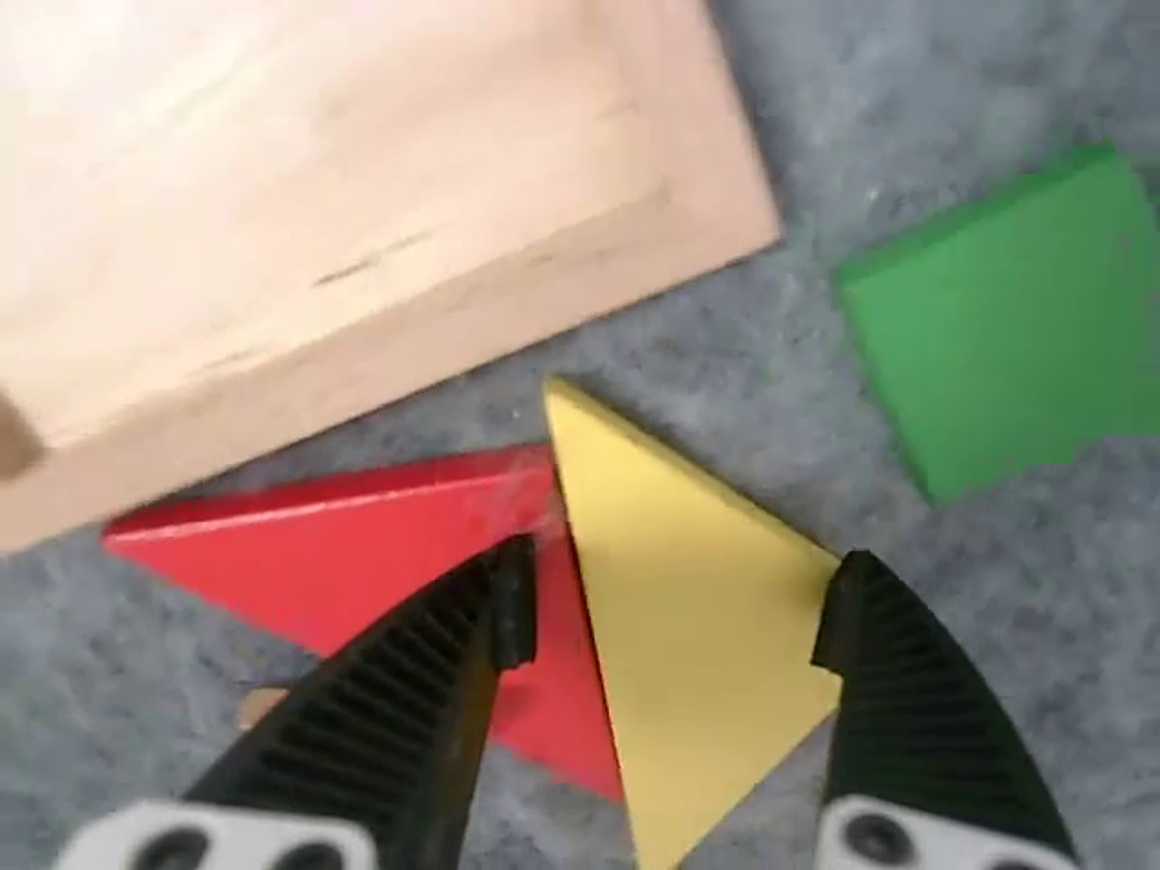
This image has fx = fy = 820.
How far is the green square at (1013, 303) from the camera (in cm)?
11.5
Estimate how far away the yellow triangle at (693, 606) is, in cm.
12.8
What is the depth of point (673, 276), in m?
0.103
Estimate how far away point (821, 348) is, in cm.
11.7
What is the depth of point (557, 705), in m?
0.138
